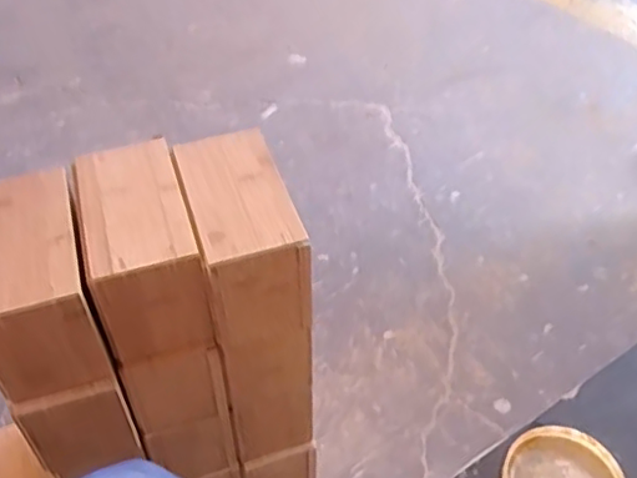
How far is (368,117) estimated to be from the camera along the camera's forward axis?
1431 millimetres

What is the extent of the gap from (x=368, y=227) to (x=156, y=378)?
702 mm

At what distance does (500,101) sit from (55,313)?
3.991ft

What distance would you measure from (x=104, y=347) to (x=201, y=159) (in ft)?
0.554

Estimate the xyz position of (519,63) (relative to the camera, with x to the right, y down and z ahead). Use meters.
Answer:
(0.460, -0.403, 1.603)

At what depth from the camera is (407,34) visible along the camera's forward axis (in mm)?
1684

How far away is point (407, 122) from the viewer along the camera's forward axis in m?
1.445

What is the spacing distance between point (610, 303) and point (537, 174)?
30.9 centimetres

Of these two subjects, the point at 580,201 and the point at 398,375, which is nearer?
the point at 398,375

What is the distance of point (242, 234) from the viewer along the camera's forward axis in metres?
0.514

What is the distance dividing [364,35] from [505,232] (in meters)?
0.681

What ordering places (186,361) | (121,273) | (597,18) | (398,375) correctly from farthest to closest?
(597,18), (398,375), (186,361), (121,273)

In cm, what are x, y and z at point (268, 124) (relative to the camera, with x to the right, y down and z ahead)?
(-10.3, -23.8, 144.2)

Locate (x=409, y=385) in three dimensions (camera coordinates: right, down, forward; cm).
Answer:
(13.0, 20.9, 101.2)

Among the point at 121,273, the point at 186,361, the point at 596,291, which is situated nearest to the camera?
the point at 121,273

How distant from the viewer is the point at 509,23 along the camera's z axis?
1.720m

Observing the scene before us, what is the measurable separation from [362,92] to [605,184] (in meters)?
0.531

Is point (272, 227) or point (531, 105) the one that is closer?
point (272, 227)

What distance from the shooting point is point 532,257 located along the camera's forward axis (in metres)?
1.184

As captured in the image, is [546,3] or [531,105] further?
[546,3]

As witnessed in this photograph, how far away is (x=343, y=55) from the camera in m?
1.609

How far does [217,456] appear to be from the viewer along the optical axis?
69.2 cm

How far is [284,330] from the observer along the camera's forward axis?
0.568 m
